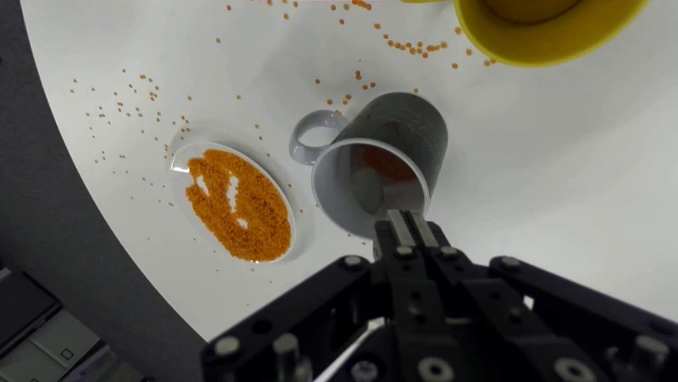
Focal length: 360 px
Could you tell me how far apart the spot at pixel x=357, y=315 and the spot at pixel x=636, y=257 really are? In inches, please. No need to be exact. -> approx 13 inches
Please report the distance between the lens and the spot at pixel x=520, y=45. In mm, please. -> The spot at pixel x=520, y=45 sits about 205 millimetres away.
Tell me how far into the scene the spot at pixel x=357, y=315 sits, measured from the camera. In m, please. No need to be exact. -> Depth: 0.12 metres.
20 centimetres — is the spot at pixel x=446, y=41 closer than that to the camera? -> No.
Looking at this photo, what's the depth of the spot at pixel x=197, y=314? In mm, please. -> It's roughly 715 millimetres from the lens.
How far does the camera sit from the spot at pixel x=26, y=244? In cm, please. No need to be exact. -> Roughly 298 centimetres.
